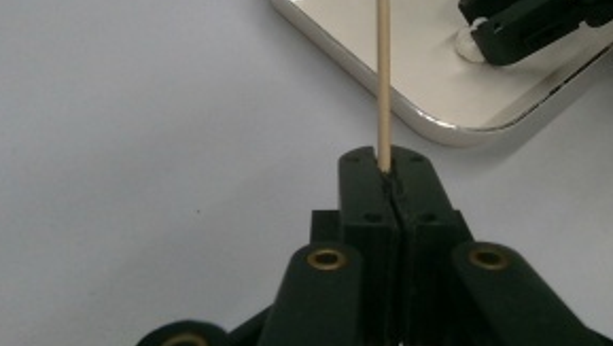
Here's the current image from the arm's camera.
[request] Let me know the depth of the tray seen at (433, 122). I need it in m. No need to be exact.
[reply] 0.17
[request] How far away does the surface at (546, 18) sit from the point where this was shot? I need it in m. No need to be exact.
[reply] 0.18
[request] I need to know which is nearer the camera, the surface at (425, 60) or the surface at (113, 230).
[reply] surface at (113, 230)
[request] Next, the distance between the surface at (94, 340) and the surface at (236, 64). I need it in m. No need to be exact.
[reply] 0.12
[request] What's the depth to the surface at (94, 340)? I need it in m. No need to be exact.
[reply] 0.14
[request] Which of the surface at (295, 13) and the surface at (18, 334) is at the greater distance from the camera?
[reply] surface at (295, 13)
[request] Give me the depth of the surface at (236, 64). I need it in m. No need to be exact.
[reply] 0.21
